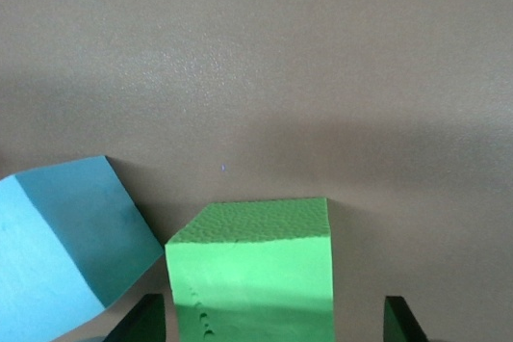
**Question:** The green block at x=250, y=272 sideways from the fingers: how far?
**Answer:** left 0.7 centimeters

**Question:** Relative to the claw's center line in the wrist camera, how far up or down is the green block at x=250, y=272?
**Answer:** up 2.9 centimeters

